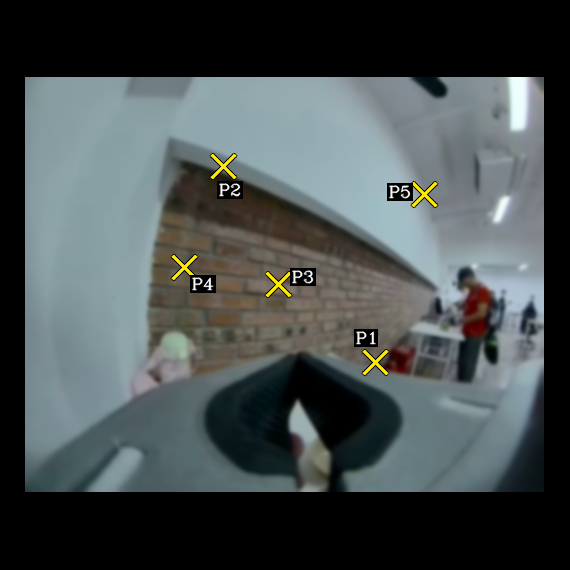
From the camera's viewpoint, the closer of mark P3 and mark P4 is mark P4.
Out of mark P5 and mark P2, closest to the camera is mark P2.
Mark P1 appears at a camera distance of 126.3 cm.
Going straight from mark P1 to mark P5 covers 283.3 cm.
